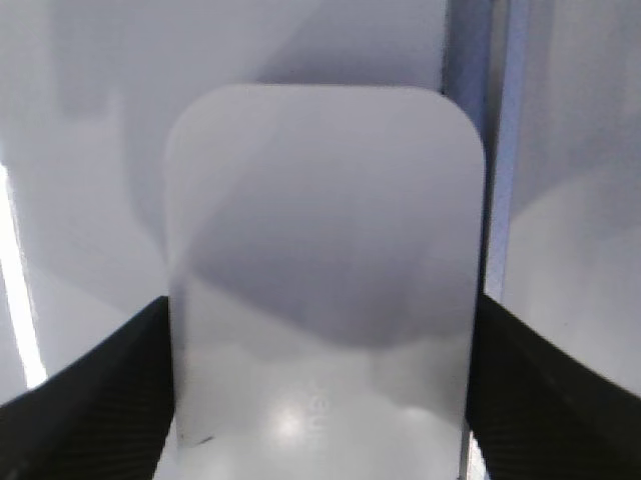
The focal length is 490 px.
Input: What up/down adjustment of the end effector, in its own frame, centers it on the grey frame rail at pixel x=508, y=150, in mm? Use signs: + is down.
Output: -37
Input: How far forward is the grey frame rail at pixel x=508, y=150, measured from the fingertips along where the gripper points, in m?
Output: 0.022
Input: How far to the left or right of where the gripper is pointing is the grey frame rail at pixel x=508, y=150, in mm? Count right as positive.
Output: +49
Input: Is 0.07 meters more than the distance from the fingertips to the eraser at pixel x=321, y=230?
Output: Yes.
